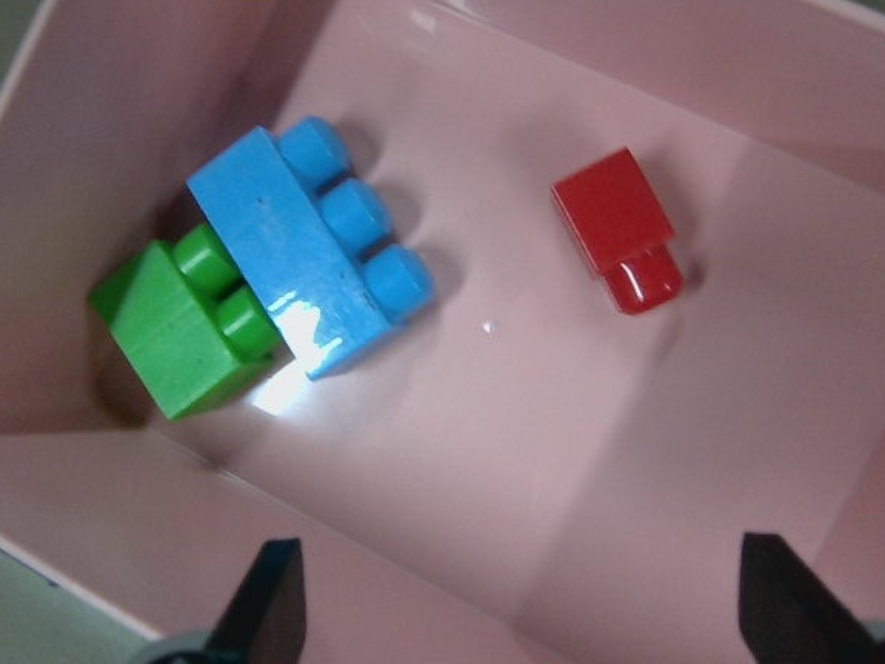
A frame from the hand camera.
To hold on to the green block at pixel (190, 325) for as long as possible while panning, which way should the camera go, right or left?
left

Should a centred tool travel towards or away from the right side of the frame to grab the blue block at pixel (299, 225)?
away from

If you guide a person facing the camera toward the blue block at pixel (299, 225) by clock directions, with 12 straight ahead, is it closer to 9 o'clock or 3 o'clock?
3 o'clock

